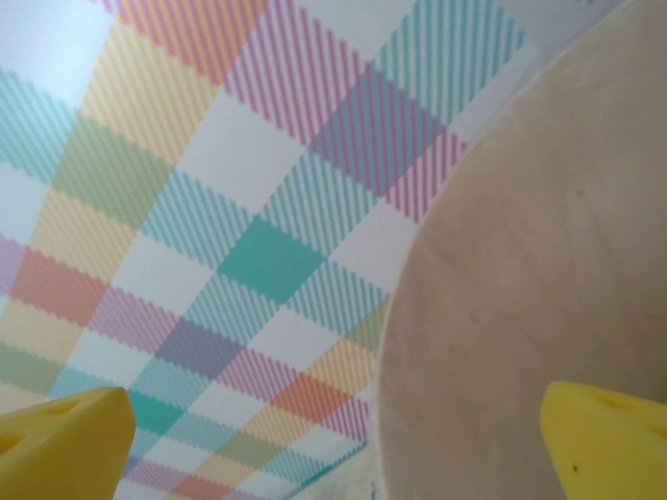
Input: I'd like the distance from the camera to the surface at column 507, row 398.
A: 22.8 centimeters B: 36.4 centimeters
Output: A
Input: Which is nearest the camera out of the surface at column 43, row 244 and the surface at column 118, row 113?
A: the surface at column 118, row 113 B: the surface at column 43, row 244
Output: A
Input: Is the distance from the camera to the surface at column 420, row 135 greater than the distance to the surface at column 40, row 378?
A: Yes B: No
Output: B
